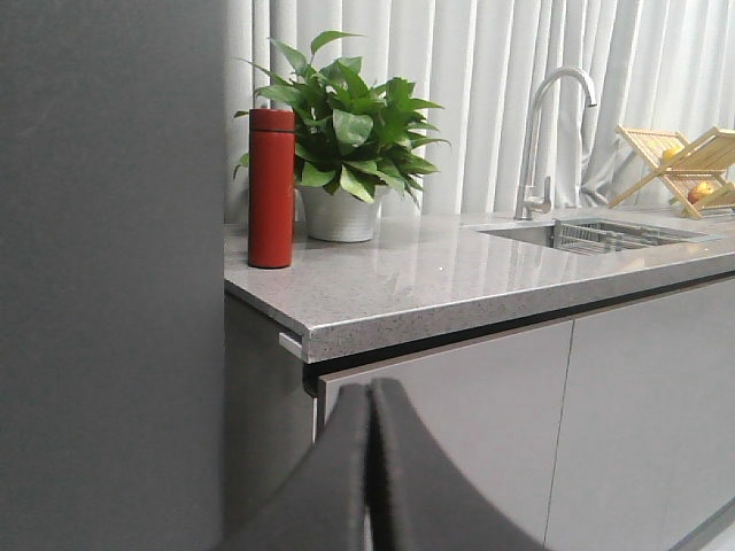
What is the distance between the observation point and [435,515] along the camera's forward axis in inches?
2.71

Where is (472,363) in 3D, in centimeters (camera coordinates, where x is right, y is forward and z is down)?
(14.8, 83.0, 14.7)

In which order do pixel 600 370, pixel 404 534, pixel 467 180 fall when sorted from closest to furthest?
pixel 404 534
pixel 600 370
pixel 467 180

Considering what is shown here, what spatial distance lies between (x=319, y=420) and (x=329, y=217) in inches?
21.75

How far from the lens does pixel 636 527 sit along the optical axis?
4.186 feet

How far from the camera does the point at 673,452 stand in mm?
1318

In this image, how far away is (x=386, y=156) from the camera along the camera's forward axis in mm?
1146

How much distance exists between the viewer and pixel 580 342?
3.225ft

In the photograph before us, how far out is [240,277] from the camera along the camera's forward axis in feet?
2.780

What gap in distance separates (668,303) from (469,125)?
0.761 meters

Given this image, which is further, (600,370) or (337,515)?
(600,370)

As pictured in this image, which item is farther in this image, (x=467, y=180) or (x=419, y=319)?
(x=467, y=180)

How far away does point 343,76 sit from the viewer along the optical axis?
1127mm

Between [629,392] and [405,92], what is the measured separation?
2.430 ft

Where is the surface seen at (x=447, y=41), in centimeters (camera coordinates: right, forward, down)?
(20.1, 150.8, -59.2)

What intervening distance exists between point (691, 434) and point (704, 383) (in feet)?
0.427

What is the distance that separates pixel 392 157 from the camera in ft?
3.786
